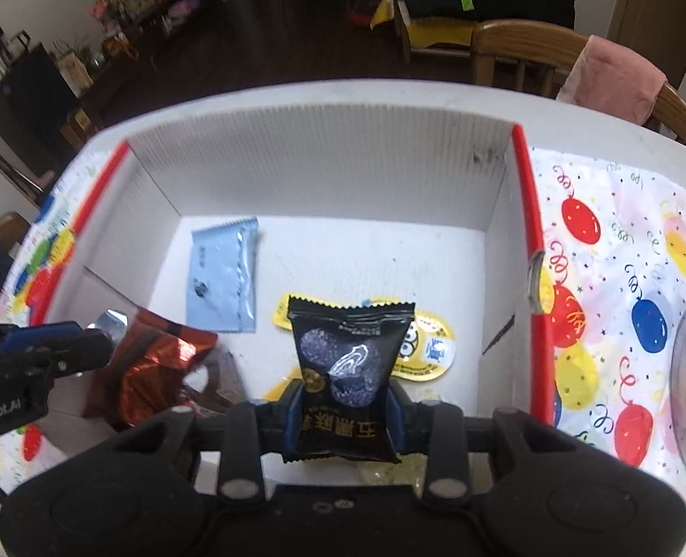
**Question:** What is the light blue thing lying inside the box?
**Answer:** It is a small sealed packet.

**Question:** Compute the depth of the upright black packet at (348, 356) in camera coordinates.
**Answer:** 13.3 cm.

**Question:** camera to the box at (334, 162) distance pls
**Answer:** 23.3 cm.

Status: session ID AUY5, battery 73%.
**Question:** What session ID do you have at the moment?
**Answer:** My session ID is AUY5.

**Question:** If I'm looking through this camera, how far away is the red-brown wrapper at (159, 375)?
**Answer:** 20.1 cm.

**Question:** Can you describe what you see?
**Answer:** My gripper is holding a black snack packet over an open white box with red edges that contains several other wrapped items, on a table with a balloon-patterned cloth.

